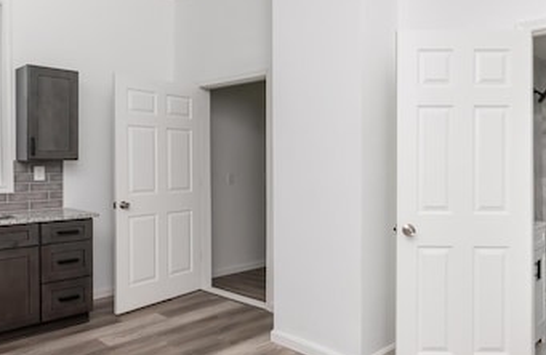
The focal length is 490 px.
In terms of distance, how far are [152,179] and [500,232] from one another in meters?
2.94

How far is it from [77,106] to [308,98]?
2.09 meters

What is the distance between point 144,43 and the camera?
4.94 meters

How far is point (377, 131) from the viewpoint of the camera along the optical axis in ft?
10.0

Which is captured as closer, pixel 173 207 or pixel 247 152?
pixel 173 207

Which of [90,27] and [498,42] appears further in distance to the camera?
[90,27]

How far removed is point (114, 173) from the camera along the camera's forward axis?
433 centimetres

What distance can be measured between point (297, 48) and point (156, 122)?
5.64 feet

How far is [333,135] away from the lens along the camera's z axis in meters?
3.09

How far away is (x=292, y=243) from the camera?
3.41 meters

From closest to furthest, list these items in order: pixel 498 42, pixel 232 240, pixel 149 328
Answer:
pixel 498 42 → pixel 149 328 → pixel 232 240

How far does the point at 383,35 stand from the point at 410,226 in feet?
4.07

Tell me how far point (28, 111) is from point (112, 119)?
85 cm

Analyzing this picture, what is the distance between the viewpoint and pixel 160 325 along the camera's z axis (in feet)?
12.8

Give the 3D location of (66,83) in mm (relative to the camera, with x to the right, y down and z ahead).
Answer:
(-1719, -784, 4051)

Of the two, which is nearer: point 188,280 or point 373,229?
point 373,229

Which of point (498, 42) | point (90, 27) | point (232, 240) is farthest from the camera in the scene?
point (232, 240)

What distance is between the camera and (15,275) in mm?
3525

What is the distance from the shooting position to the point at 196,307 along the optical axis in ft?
14.2

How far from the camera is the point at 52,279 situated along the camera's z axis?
371 centimetres

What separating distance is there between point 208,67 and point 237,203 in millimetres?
1715

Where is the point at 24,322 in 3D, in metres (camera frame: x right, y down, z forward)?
(-1.79, 1.04, 3.58)

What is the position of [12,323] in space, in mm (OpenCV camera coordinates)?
(-1850, 1036, 3518)
